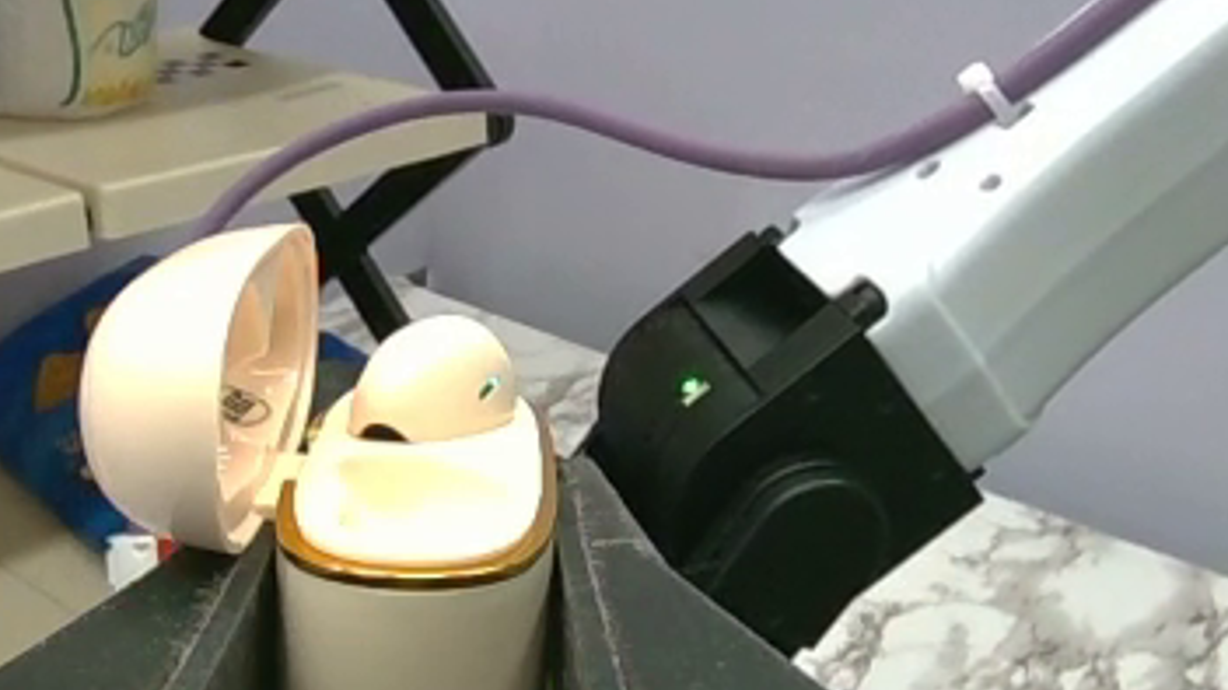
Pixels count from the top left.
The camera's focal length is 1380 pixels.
The distance between the lens and the charging case located at 414,544 is 10.5 centimetres.
To fit around the earbud located at 435,380, the fingers should spread 1.4 centimetres.
Seen from the camera, the case lid located at 194,397 lies at a depth of 10.5 centimetres.
The depth at the earbud located at 435,380 is 12.8 centimetres.
The actual distance between the case lid located at 194,397 and the charging case located at 414,544 is close to 2.0 centimetres.
